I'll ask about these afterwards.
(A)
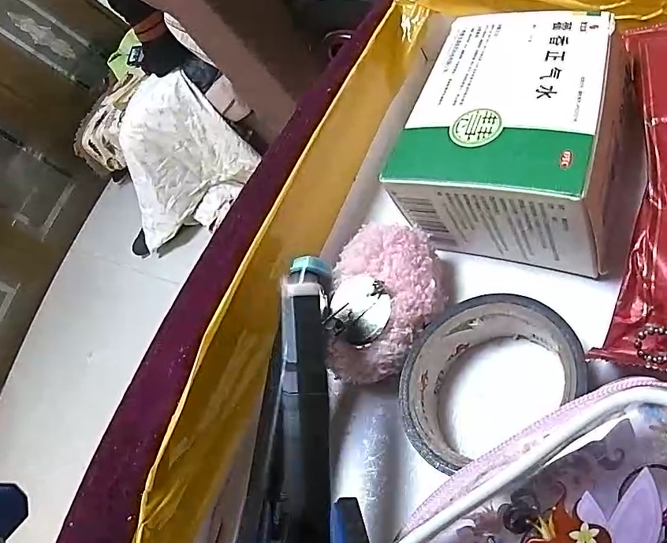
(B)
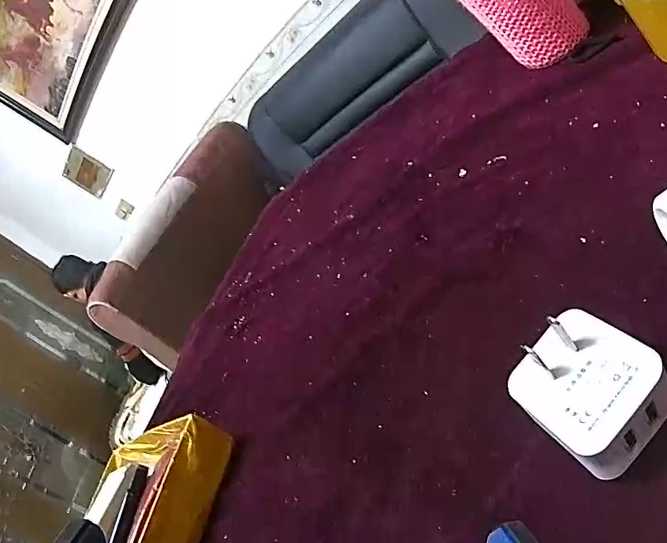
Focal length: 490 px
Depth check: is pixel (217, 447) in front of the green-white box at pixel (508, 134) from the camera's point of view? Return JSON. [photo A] {"estimate": false}
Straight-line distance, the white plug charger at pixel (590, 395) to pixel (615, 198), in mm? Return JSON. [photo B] {"estimate_mm": 124}
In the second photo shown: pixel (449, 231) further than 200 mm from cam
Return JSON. {"estimate": true}
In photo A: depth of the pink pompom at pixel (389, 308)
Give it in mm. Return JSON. {"estimate_mm": 150}
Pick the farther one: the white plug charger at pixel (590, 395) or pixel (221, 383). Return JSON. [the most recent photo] {"estimate": "pixel (221, 383)"}
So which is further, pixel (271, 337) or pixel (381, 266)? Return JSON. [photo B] {"estimate": "pixel (271, 337)"}
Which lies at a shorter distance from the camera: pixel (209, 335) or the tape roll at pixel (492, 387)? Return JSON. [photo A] {"estimate": "tape roll at pixel (492, 387)"}
